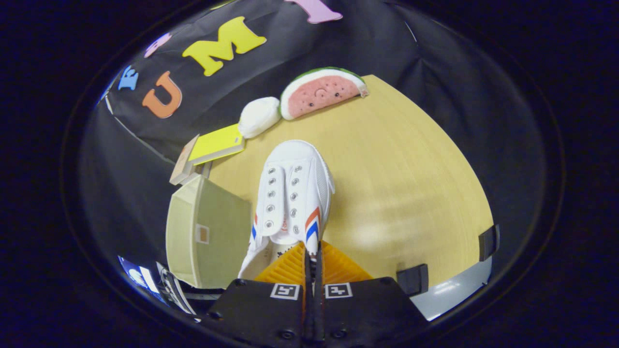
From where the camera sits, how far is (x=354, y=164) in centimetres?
33.4

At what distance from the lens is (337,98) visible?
0.433 meters

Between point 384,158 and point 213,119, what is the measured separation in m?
0.889

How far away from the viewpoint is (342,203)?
0.988 ft

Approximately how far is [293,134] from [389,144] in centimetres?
29.2

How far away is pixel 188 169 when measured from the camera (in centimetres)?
50.9

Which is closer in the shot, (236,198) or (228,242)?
(228,242)

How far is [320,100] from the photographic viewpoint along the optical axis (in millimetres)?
436

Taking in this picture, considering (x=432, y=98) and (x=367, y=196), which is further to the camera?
(x=432, y=98)

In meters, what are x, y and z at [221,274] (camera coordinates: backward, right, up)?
(-0.202, -0.181, -0.217)

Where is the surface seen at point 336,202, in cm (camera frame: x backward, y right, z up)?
(-30.6, 4.5, -5.8)

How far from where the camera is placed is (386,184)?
28.2 centimetres

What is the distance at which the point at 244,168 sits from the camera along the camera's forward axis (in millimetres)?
491

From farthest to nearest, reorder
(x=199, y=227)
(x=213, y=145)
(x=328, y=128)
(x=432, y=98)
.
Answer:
(x=432, y=98), (x=213, y=145), (x=328, y=128), (x=199, y=227)

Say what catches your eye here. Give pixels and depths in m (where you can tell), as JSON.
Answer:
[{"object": "storage box", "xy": [208, 232], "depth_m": 0.230}, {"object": "white shoe", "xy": [290, 193]}]

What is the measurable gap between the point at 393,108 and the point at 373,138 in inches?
5.99

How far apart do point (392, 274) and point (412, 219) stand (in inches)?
4.70

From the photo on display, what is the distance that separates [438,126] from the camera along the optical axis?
0.928 ft
